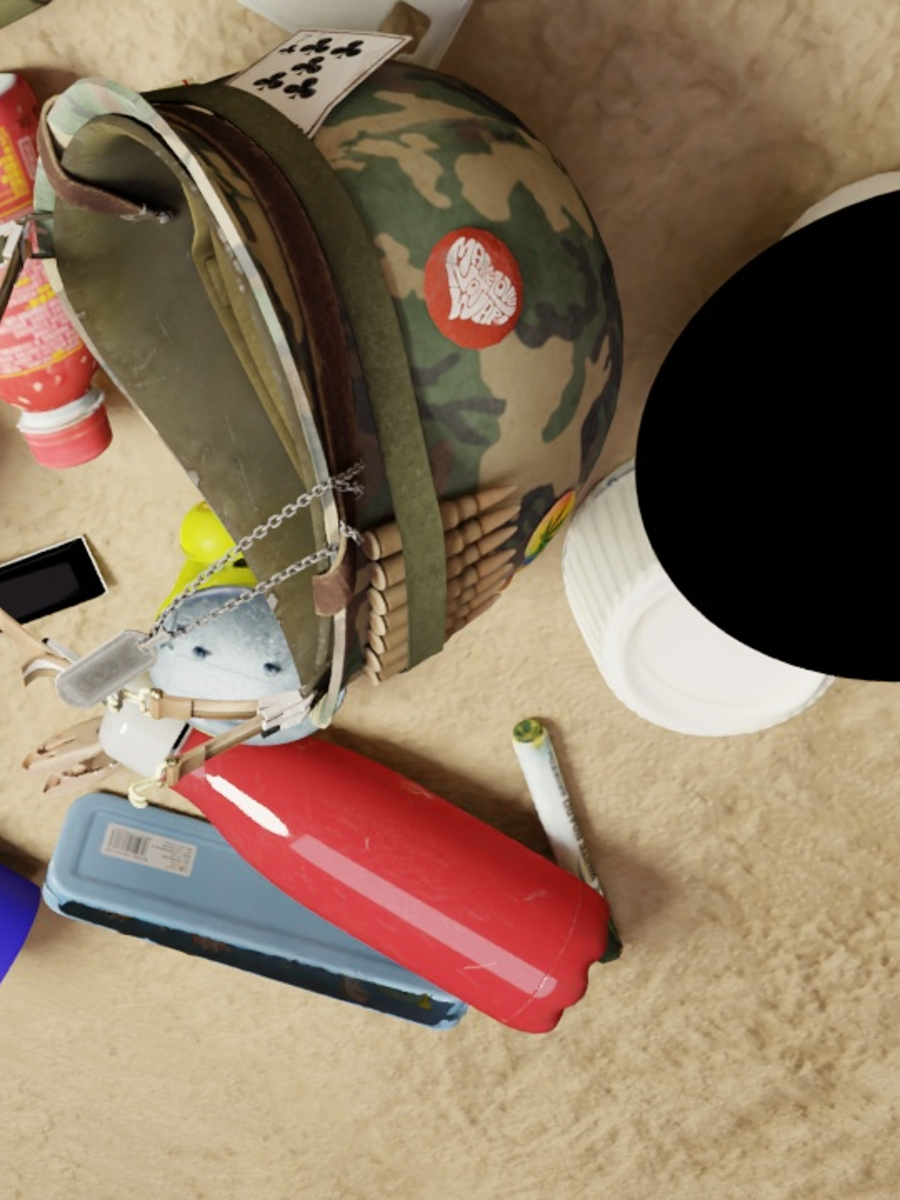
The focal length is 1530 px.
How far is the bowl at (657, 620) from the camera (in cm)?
58.2
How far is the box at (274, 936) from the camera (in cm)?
72.9
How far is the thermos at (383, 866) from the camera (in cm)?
67.8
